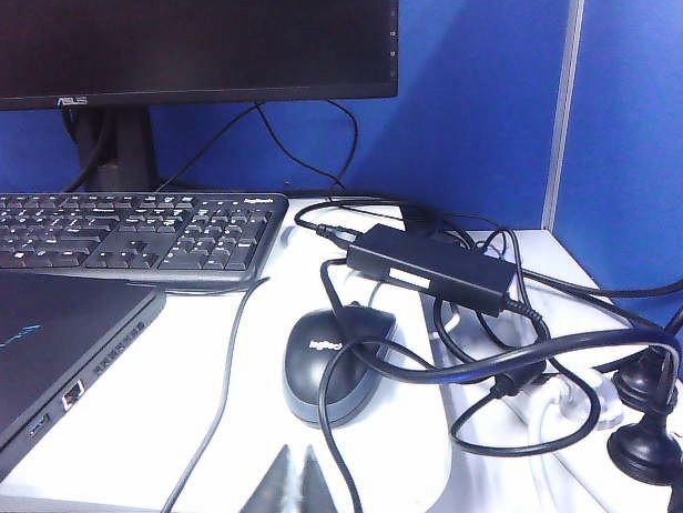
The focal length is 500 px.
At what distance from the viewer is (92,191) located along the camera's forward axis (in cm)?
56.0

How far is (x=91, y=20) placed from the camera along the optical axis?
44.5 cm

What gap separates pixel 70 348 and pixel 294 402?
14.2 centimetres

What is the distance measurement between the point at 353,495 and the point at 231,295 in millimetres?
214

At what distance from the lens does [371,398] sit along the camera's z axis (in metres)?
0.284

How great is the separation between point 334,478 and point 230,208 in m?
0.320

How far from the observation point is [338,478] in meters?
0.242

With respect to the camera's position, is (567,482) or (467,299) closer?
(567,482)

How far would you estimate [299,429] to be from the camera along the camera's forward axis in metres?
0.269

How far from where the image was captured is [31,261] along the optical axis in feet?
1.411

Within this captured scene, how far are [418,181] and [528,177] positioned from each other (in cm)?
13.7

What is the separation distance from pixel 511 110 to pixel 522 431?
0.397 meters

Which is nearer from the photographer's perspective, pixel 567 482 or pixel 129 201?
pixel 567 482

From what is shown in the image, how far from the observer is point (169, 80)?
46.4 cm

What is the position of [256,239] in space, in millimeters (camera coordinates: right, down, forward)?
(-76, -15, 452)

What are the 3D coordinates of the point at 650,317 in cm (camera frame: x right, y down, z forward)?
(26.1, 5.1, 42.8)

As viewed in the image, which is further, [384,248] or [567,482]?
[384,248]

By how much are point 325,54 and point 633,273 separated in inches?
13.30

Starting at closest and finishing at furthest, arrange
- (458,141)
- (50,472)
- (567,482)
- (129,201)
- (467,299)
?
(50,472) → (567,482) → (467,299) → (129,201) → (458,141)

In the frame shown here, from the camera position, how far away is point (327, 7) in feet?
1.416

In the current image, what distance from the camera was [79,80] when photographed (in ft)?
1.538

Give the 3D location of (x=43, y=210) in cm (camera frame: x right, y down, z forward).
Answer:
(-29.8, -4.6, 50.9)

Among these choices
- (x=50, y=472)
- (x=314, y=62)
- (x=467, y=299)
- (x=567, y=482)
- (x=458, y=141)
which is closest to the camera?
(x=50, y=472)
